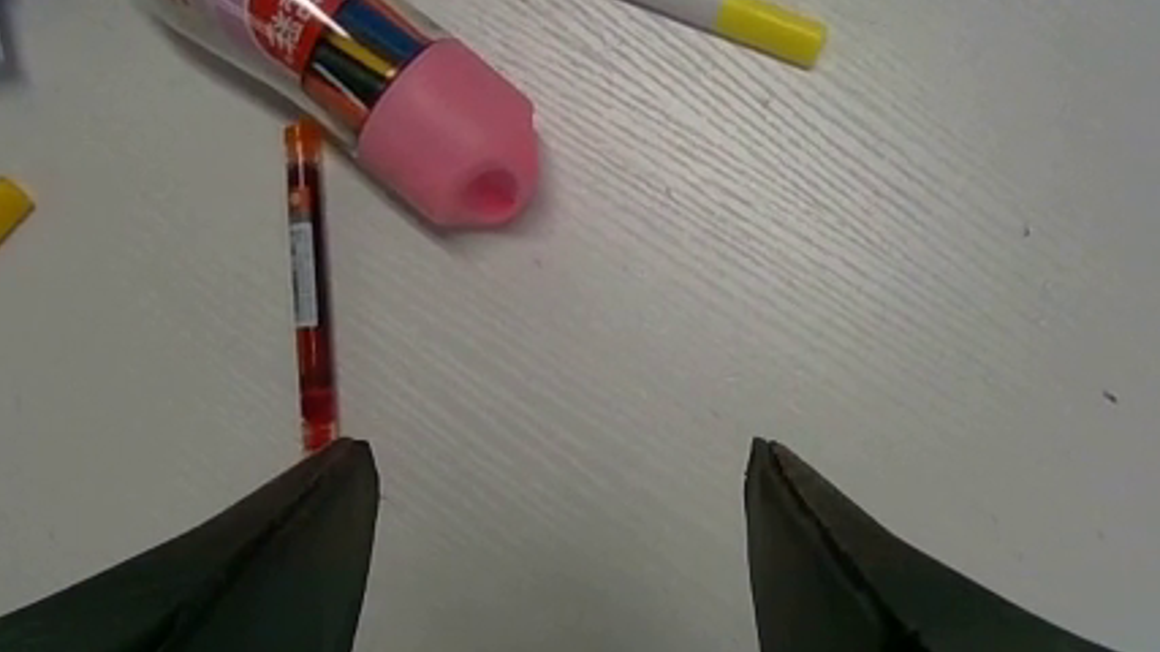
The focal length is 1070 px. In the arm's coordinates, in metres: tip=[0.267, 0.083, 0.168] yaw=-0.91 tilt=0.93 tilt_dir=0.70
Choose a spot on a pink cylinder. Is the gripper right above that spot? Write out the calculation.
Pink cylinder: pixel (319, 31)
Where the gripper would land: (612, 429)
Offset right in the picture ≈ -0.072 m
Offset up in the picture ≈ 0.101 m
Picture right, in the arm's axes = (cos(yaw), sin(yaw)) = (cos(-0.91), sin(-0.91)) = (0.614, -0.790)
Picture up, in the arm's axes = (-sin(yaw), cos(yaw)) = (0.790, 0.614)
Move = offset right × picture right + offset up × picture up = -0.072 × (0.614, -0.790) + 0.101 × (0.790, 0.614) = (0.036, 0.119) m
Goal = tip + move = (0.267, 0.083) + (0.036, 0.119) = (0.303, 0.202) m
Length of the move = √(0.036² + 0.119²) = 0.124 m
Lined up (within 0.02 m)? 0.124 ≥ 0.02, so no
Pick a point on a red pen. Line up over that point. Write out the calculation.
Red pen: pixel (308, 292)
Where the gripper would land: (612, 429)
Offset right in the picture ≈ -0.087 m
Offset up in the picture ≈ 0.038 m
Picture right, in the arm's axes = (cos(yaw), sin(yaw)) = (cos(-0.91), sin(-0.91)) = (0.614, -0.790)
Picture up, in the arm's axes = (-sin(yaw), cos(yaw)) = (0.790, 0.614)
Move = offset right × picture right + offset up × picture up = -0.087 × (0.614, -0.790) + 0.038 × (0.790, 0.614) = (-0.023, 0.092) m
Goal = tip + move = (0.267, 0.083) + (-0.023, 0.092) = (0.244, 0.175) m
Length of the move = √((-0.023)² + 0.092²) = 0.095 m
Already lined up (within 0.02 m)? 0.095 ≥ 0.02, so no
